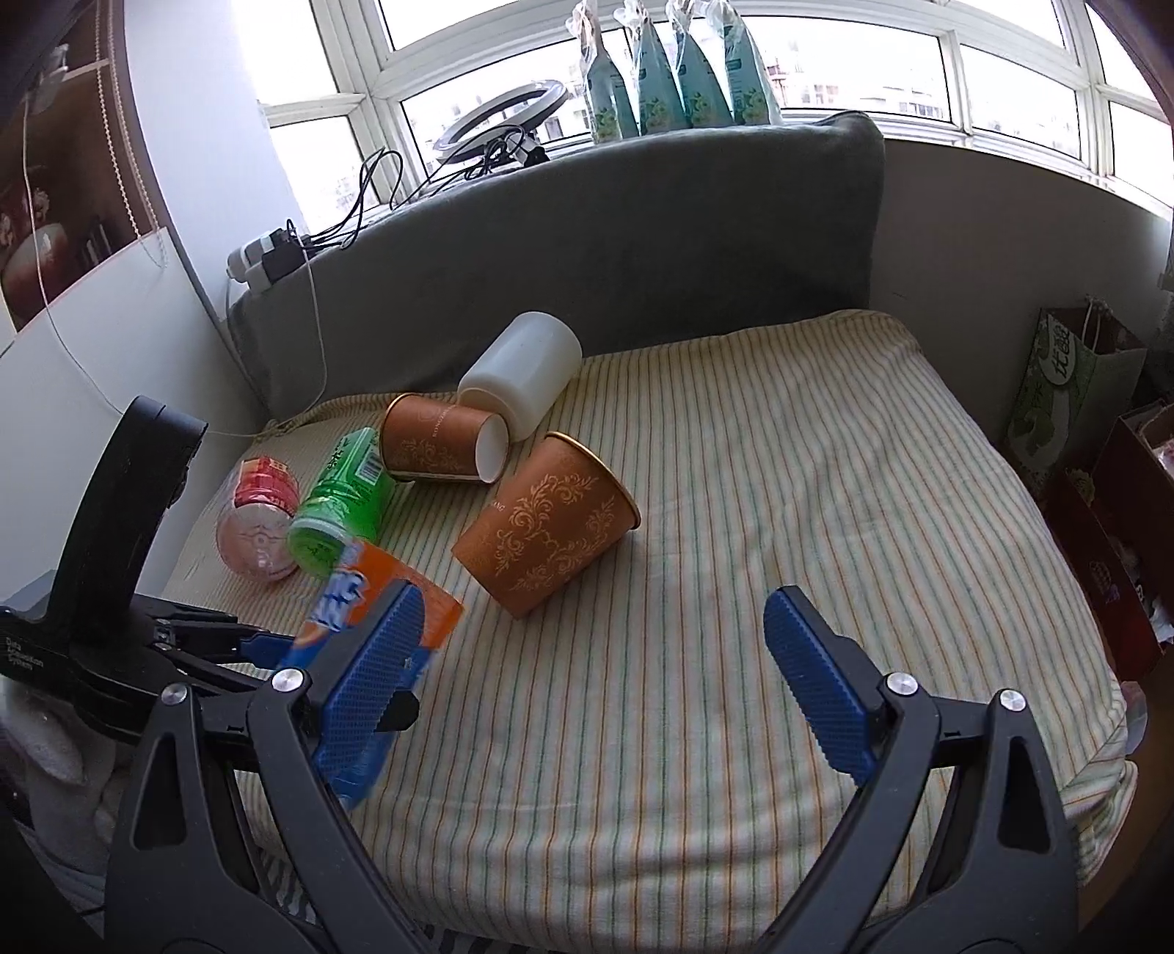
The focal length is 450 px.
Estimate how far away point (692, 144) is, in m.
0.329
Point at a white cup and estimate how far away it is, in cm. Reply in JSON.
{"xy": [515, 382], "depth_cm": 32.7}
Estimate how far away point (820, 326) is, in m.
0.358
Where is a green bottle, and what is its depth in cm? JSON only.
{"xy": [348, 498], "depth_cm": 29.0}
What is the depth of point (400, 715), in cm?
14.8
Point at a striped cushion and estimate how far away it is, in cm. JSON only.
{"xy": [609, 770], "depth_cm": 16.6}
